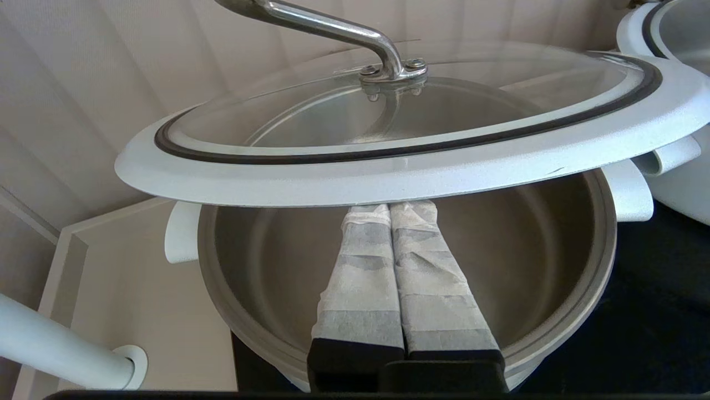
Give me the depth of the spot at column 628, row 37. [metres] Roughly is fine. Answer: 0.34 metres
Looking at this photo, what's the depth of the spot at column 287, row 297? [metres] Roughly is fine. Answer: 0.35 metres
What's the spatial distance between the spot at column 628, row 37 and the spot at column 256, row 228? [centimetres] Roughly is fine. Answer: 40 centimetres
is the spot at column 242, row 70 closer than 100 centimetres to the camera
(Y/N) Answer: Y
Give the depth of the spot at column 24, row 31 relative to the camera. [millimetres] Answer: 364 millimetres
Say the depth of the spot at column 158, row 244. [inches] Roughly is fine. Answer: 17 inches
